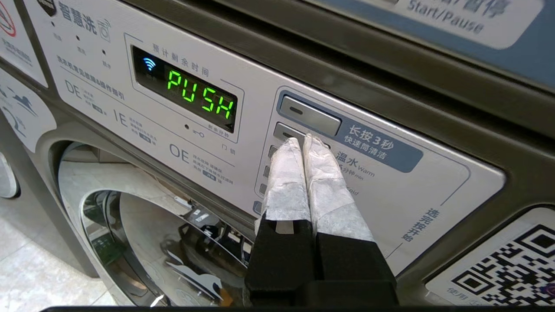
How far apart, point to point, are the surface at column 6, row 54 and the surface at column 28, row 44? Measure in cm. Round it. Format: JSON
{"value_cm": 5}
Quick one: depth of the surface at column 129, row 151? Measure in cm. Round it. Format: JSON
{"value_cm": 22}
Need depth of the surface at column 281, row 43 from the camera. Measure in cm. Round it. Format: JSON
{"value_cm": 12}
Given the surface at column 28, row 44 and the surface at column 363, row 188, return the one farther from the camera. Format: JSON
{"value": "surface at column 28, row 44"}
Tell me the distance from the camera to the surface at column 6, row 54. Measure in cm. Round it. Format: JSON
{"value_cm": 24}
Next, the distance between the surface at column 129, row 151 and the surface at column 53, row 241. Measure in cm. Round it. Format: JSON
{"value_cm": 86}
